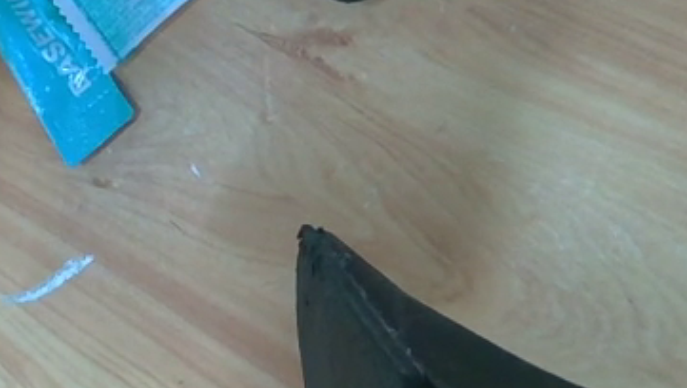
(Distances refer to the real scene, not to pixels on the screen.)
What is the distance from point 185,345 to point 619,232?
0.360 ft

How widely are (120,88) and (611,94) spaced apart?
118mm

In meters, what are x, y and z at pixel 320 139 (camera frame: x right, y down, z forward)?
(-0.006, -0.014, 0.207)

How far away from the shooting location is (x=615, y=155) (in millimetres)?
200

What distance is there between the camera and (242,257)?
0.215 meters

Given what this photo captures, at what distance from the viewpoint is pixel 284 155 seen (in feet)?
0.687

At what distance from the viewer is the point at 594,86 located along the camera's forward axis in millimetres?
198

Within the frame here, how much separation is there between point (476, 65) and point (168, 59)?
7.6 centimetres

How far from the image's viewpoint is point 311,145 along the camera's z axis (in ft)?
0.683

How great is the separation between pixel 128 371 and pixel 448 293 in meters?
0.089

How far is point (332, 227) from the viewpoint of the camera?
210mm

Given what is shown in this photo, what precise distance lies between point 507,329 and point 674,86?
6.6cm

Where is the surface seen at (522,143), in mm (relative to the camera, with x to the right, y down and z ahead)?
(40, -12, 202)

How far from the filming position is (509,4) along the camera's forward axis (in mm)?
197

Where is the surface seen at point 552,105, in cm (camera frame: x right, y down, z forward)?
(4.6, -2.1, 20.0)

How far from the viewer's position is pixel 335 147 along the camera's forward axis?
207 millimetres

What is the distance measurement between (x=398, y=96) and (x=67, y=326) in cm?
11.2

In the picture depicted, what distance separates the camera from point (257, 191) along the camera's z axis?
21.2 centimetres
